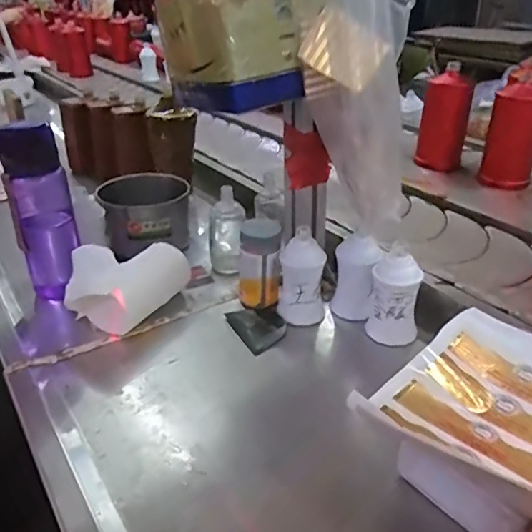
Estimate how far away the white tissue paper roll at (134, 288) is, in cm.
66.9
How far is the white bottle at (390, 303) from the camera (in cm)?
60.3
